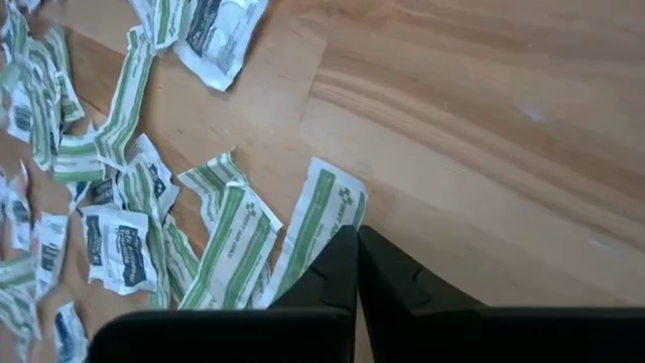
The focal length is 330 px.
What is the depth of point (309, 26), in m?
0.121
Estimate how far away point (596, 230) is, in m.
0.074
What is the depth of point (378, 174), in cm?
10.5
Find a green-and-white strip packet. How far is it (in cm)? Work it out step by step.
Pixel: (117, 129)
Endpoints: (108, 164), (142, 27)
Apparent size = √((142 − 108)² + (164 − 27)²) = 141 px
True size ≈ 8.4 cm
Distance = focal length × true size / apparent size = 330 × 8.4 / 141 = 19.7 cm
